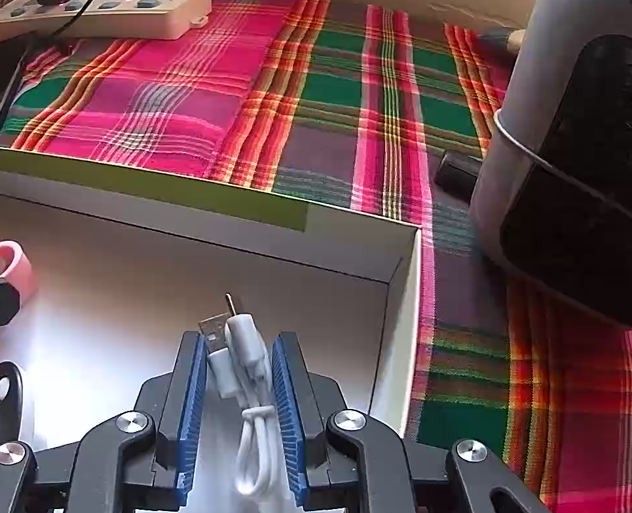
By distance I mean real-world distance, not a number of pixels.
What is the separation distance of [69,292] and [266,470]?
0.100 metres

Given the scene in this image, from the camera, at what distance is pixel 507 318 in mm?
155

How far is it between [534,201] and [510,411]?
76 mm

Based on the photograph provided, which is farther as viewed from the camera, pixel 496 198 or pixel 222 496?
pixel 496 198

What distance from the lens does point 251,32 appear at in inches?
10.99

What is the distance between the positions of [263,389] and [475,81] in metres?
0.270

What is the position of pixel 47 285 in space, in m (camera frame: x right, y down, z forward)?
(-0.106, 0.013, 0.135)

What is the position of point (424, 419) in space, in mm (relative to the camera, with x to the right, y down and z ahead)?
(39, 55, 128)

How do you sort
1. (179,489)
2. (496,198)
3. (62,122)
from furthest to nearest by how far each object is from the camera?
(62,122) → (496,198) → (179,489)

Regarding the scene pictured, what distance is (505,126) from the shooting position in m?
0.129

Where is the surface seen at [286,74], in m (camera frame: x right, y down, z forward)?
(-0.016, -0.118, 0.243)

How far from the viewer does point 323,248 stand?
0.143m

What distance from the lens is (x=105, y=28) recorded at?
0.258 m

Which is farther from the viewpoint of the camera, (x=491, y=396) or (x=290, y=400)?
(x=491, y=396)

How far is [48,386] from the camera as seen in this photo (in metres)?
0.114

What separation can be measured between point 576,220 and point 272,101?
17.3 cm

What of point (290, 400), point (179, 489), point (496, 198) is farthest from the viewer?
point (496, 198)

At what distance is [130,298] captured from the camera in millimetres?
138

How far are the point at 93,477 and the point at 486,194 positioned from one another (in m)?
0.155

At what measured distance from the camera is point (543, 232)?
0.133 m

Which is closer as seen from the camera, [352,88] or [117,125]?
[117,125]

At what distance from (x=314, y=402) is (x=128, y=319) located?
0.081 meters

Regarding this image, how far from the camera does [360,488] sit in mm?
66
